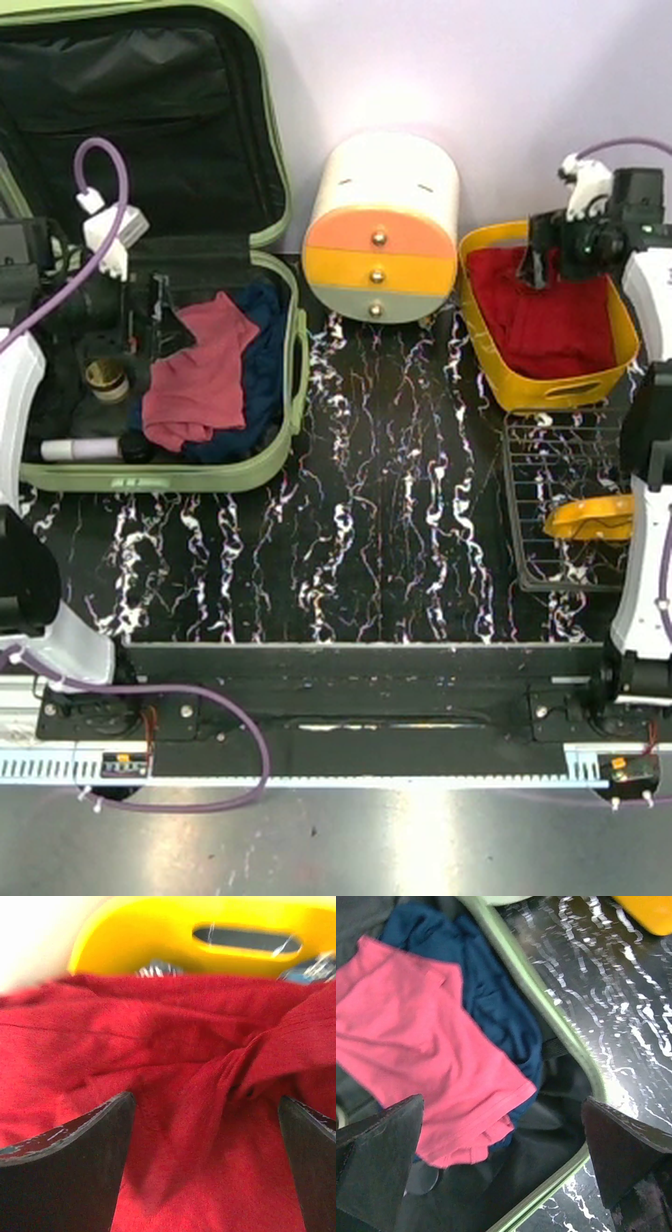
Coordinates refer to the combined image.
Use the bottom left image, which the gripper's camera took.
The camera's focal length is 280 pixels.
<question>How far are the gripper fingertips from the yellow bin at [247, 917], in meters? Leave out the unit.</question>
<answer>0.122</answer>
